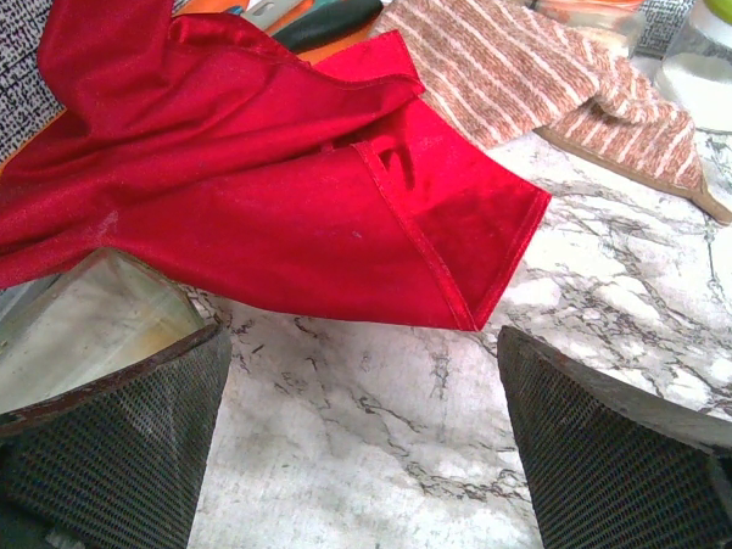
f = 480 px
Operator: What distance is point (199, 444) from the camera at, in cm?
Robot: 12.6 centimetres.
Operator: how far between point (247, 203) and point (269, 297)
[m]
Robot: 0.046 metres.
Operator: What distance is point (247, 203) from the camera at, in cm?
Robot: 22.5 centimetres.
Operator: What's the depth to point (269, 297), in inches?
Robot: 8.5 inches.
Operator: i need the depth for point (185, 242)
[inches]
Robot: 8.3 inches.
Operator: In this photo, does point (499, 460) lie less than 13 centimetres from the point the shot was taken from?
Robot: No.
